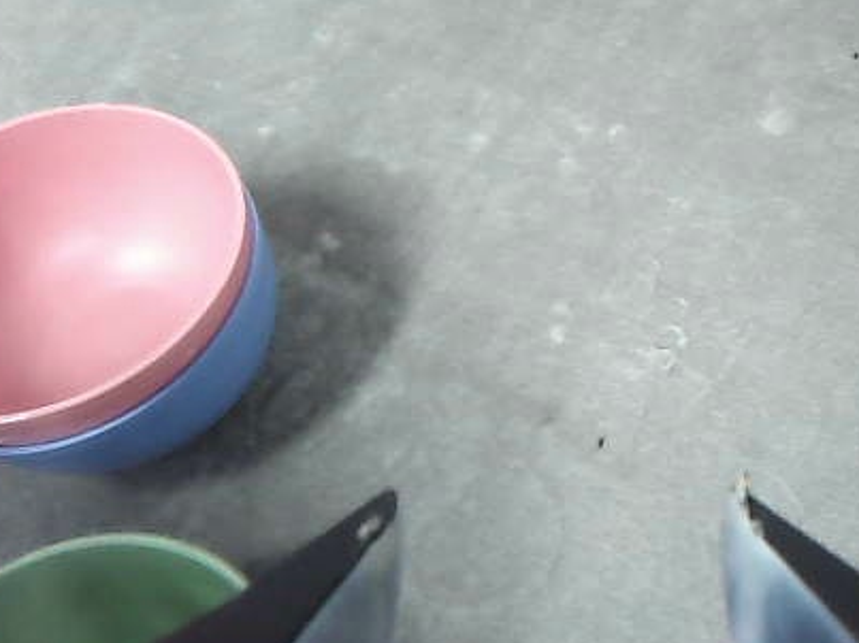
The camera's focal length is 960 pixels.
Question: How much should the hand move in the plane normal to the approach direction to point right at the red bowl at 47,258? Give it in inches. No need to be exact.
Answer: 9 inches to the left, 2 inches down.

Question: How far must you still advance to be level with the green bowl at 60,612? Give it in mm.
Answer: 156 millimetres.

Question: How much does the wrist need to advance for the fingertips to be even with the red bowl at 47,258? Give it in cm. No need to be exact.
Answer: 29 centimetres.

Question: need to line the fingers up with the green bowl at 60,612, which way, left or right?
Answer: Left.

